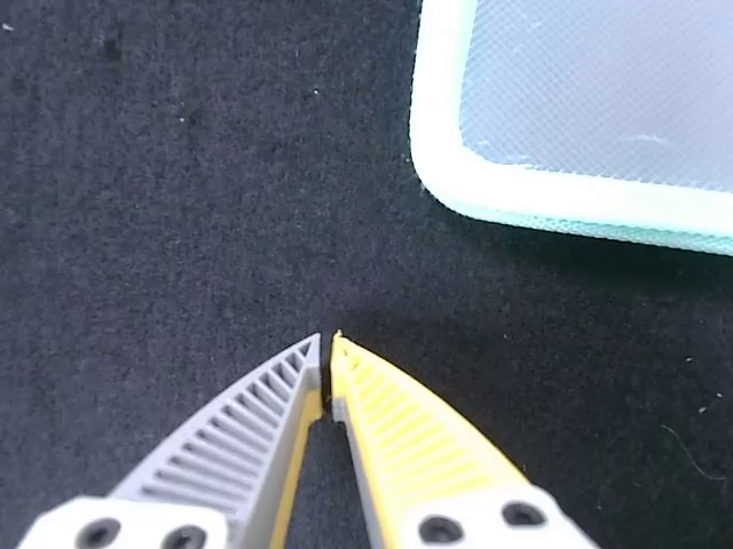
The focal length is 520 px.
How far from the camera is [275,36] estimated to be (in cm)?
14.8

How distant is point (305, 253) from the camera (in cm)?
14.1

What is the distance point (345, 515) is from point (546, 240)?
8.9 cm

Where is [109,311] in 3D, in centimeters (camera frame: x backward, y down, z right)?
(-14.1, 1.2, -6.6)

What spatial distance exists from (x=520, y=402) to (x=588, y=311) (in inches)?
1.18

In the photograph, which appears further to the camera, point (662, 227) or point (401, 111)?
point (401, 111)

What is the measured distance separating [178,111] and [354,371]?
0.089 m

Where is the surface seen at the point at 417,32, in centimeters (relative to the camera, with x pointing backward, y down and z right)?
(-14.6, -6.6, 1.8)

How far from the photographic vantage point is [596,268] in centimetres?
13.9

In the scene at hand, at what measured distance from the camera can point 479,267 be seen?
14.0 cm

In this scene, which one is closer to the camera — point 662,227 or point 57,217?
point 662,227

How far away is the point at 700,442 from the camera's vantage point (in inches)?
5.32

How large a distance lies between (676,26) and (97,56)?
0.528ft

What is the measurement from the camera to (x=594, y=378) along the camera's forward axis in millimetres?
137

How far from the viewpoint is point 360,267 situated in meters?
0.141

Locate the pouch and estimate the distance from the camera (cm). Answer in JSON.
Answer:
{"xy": [594, 97], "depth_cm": 14.1}

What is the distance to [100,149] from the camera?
0.146 metres

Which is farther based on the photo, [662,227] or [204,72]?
[204,72]
